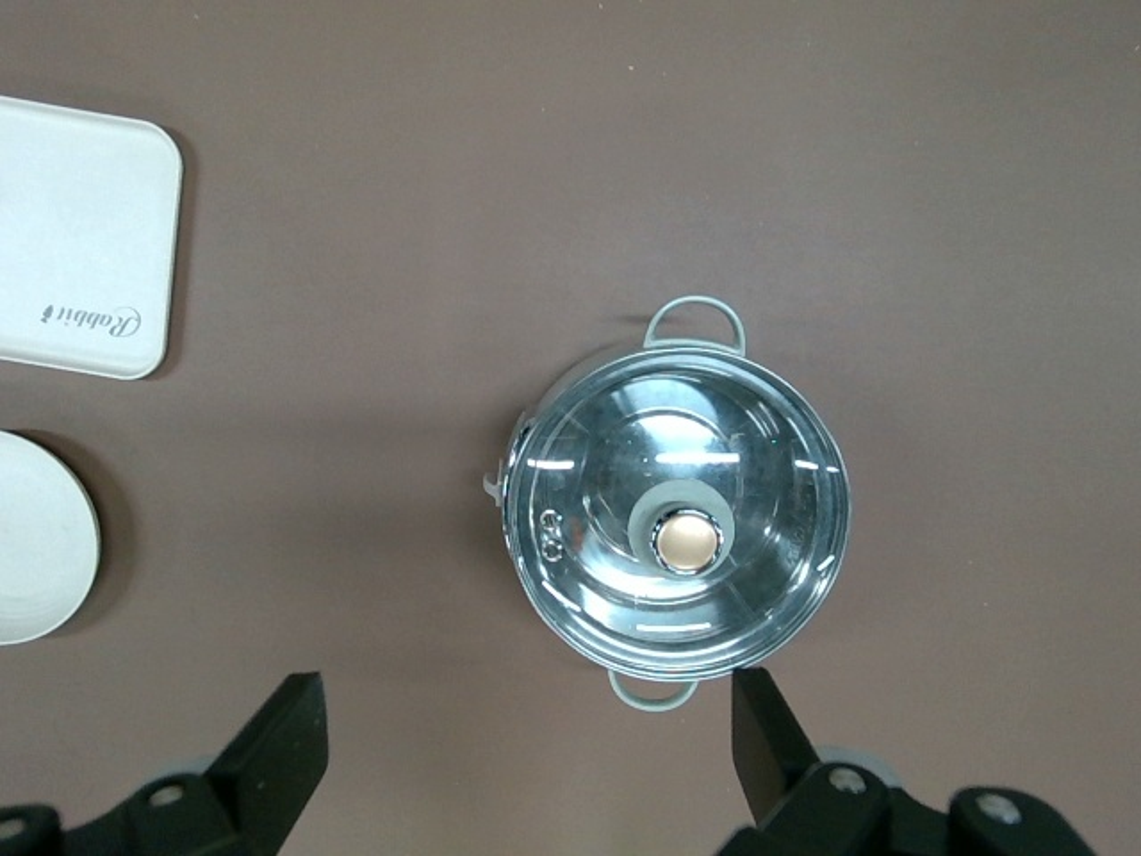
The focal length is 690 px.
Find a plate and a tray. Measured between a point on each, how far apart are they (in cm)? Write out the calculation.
Plate: at (32, 559), depth ≈ 62.7 cm
Tray: at (81, 241), depth ≈ 59.1 cm
Difference in the image plane ≈ 29.0 cm
Depth difference = 62.7 − 59.1 = 3.6 cm
Straight-line distance = √(difference in the image plane² + depth difference²) = √(29.0² + 3.6²) = 29.2 cm
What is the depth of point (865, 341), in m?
0.59
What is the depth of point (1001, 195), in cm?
57.7
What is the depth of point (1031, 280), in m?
0.58
